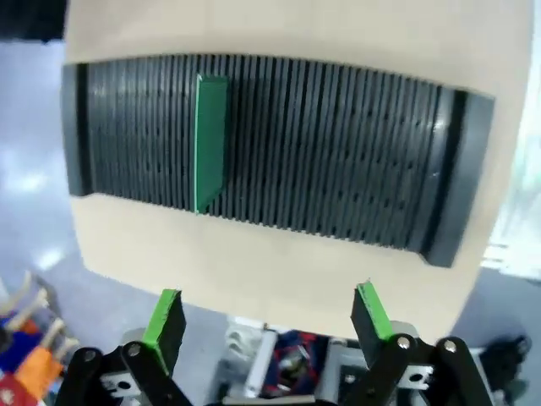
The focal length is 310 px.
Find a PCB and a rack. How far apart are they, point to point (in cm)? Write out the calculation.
PCB: pixel (209, 140), depth ≈ 27.0 cm
Rack: pixel (337, 160), depth ≈ 29.1 cm
Gap in the image plane ≈ 12.2 cm
Depth gap = 29.1 − 27.0 = 2.1 cm
Distance = √(gap in the image plane² + depth gap²) = √(12.2² + 2.1²) = 12.4 cm
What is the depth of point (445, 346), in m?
0.087
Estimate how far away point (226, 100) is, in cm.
29.2
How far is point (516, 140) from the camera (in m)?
0.251
